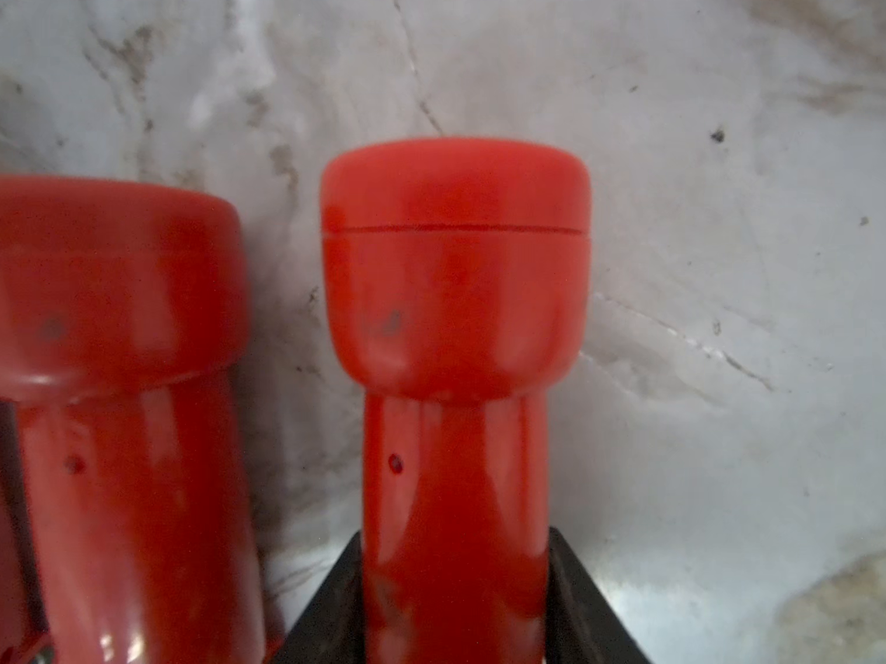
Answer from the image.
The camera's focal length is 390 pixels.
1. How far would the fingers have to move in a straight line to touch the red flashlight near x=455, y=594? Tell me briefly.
3.4 centimeters from the fingertips.
